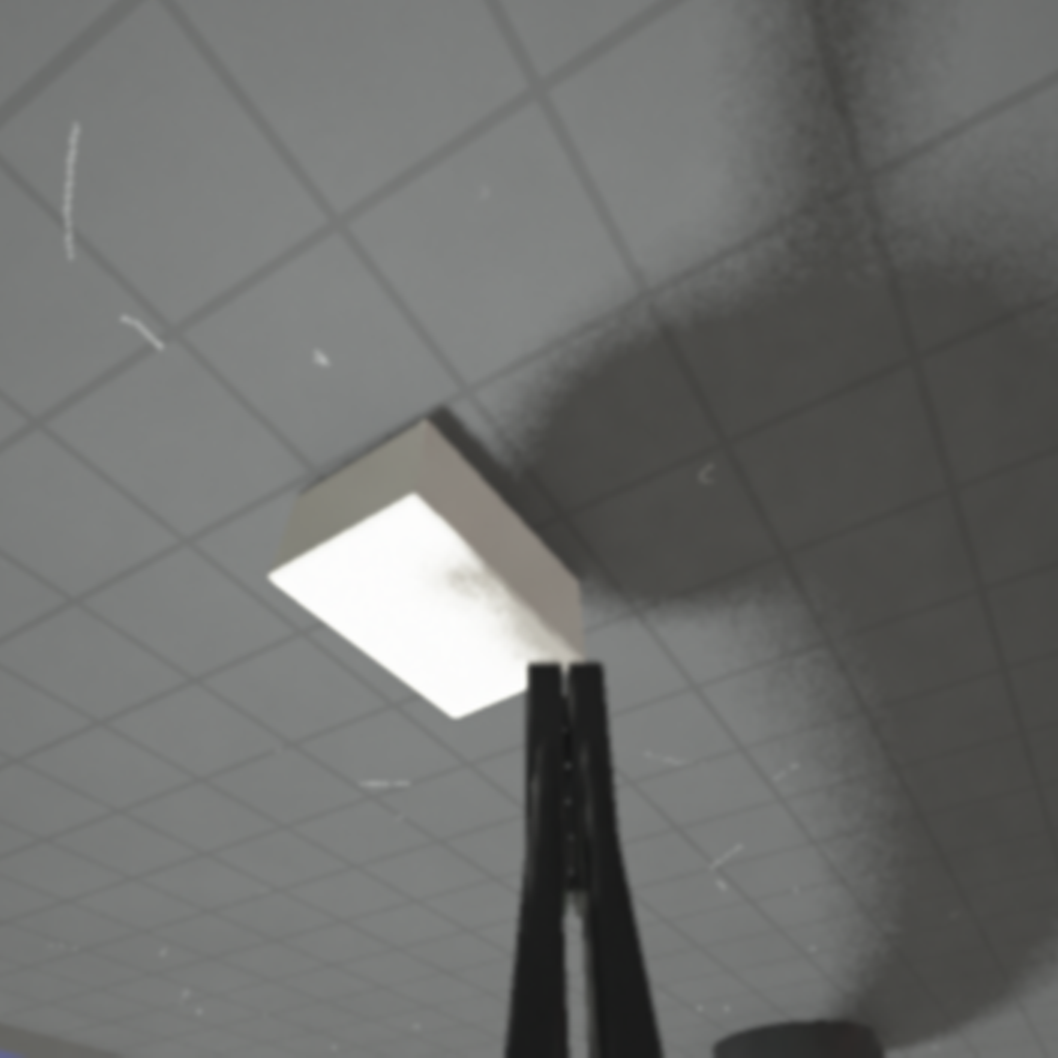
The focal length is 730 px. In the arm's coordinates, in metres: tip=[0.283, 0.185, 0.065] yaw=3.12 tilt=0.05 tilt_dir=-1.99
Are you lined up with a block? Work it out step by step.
Block: at (430, 573)
Spot straight below the gripper: (553, 537)
Gap right in the picture ~ -0.022 m
Gap up in the picture ~ 0.014 m, ignoring height (the point only appears below the landing spot because of the viewpoint)
Picture right, in the arm's axes = (cos(yaw), sin(yaw)) = (cos(3.12), sin(3.12)) = (-1.000, 0.022)
Picture up, in the arm's axes = (-sin(yaw), cos(yaw)) = (-0.022, -1.000)
Move = gap right * picture right + gap up * picture up = -0.022 * (-1.000, 0.022) + 0.014 * (-0.022, -1.000) = (0.022, -0.014) m
Goal = tip + move = (0.283, 0.185) + (0.022, -0.014) = (0.305, 0.171) m
Length of the move = sqrt(0.022**2 + (-0.014)**2) = 0.026 m
Lined up (within 0.02 m)? 0.026 >= 0.02, so no
